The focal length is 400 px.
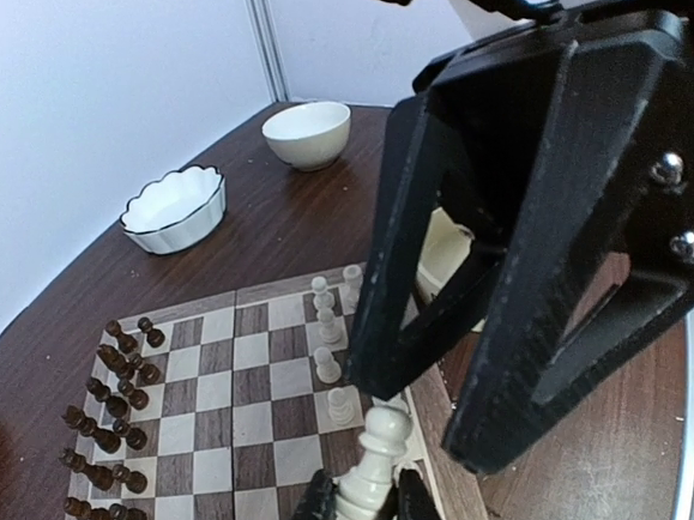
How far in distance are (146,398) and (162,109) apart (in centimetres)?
50.3

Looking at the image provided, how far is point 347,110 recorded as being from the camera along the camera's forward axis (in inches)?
19.72

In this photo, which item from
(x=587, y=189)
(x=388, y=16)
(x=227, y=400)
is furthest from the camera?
(x=388, y=16)

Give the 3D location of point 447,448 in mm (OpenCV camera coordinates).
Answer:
(17, 32, 62)

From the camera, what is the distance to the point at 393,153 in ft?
0.338

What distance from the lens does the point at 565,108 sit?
58mm

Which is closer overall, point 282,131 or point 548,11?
point 548,11

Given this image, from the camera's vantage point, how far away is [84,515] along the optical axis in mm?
180

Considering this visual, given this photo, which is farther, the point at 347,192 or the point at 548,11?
the point at 347,192

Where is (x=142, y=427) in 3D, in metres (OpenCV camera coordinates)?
(-0.153, 0.121, 0.255)

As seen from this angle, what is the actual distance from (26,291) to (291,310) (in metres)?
0.431

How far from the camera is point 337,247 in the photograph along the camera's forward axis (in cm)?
40.2

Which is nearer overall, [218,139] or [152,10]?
[152,10]

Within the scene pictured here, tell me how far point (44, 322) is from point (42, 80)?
0.323 meters

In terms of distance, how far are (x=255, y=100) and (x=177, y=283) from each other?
50.2 centimetres

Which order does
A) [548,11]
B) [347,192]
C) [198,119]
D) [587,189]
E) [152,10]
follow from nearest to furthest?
[587,189] < [548,11] < [347,192] < [152,10] < [198,119]

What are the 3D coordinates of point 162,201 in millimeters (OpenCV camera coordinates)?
(-251, -80, 508)

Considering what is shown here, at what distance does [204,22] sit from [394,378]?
2.418 feet

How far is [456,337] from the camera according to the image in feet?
0.354

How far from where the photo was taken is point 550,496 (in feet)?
0.644

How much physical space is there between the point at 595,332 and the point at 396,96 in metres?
0.708

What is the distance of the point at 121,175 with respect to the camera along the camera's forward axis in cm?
55.8

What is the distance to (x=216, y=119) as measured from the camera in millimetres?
694
